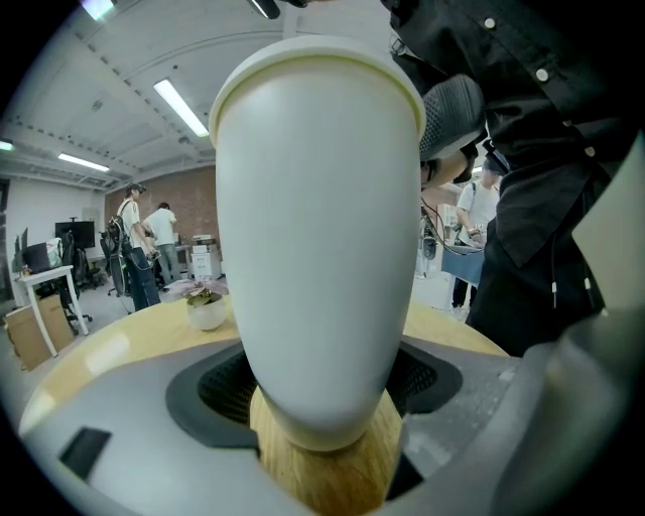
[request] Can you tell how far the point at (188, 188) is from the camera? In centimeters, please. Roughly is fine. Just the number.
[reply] 267
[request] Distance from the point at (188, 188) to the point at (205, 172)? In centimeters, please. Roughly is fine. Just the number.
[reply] 53
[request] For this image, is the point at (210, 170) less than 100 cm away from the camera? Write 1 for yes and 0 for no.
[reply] 0
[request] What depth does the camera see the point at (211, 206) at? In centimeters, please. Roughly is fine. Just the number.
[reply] 289
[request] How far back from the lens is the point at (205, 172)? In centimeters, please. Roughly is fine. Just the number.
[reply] 271
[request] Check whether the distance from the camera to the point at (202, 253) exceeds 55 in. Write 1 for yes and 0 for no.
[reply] 1
